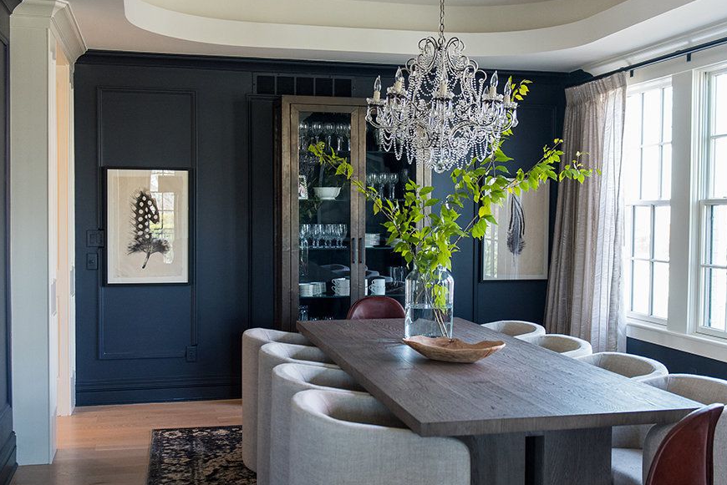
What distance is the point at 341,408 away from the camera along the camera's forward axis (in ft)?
9.21

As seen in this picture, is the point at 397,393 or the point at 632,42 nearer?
the point at 397,393

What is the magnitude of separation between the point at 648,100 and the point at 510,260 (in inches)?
63.9

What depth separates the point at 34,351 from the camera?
14.2ft

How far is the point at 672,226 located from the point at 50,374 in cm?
389

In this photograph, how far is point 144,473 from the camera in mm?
4117

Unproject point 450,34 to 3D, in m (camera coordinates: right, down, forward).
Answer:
(0.64, -1.52, 5.81)

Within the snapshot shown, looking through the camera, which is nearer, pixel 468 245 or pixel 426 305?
pixel 426 305

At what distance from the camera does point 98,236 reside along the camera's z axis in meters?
5.61

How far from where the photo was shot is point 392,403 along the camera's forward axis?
2553 millimetres

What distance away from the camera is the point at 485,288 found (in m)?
6.36

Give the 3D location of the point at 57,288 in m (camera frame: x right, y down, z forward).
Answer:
(-2.00, 0.30, 5.16)

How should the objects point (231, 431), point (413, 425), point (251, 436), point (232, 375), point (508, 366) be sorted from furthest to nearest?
point (232, 375) > point (231, 431) > point (251, 436) > point (508, 366) > point (413, 425)

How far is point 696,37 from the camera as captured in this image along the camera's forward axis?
15.8ft

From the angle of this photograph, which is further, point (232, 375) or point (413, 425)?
point (232, 375)

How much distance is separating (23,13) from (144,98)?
57.9 inches

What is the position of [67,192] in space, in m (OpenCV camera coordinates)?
(-2.00, -0.34, 5.35)

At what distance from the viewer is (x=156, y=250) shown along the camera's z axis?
573 cm

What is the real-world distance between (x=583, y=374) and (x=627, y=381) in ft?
0.61

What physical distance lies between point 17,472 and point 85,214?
2.02m

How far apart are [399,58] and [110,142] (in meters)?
2.14

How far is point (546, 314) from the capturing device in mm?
6282

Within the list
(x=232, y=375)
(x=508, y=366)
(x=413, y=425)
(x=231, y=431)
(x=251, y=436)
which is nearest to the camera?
(x=413, y=425)
